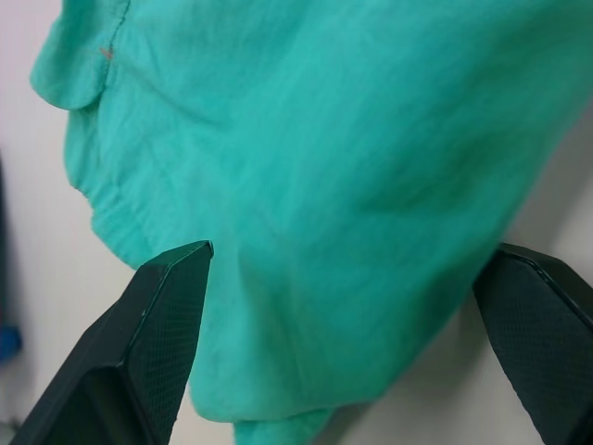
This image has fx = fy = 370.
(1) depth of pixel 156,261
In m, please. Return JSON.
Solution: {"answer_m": 0.078}
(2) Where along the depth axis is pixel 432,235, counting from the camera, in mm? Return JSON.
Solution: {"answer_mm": 72}
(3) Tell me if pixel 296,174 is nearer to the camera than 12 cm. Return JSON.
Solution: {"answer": true}
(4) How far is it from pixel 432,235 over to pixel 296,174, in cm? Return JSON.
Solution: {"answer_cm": 3.3}
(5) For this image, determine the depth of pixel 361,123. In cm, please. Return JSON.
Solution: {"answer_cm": 7.0}
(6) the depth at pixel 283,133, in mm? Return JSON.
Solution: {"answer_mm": 95}
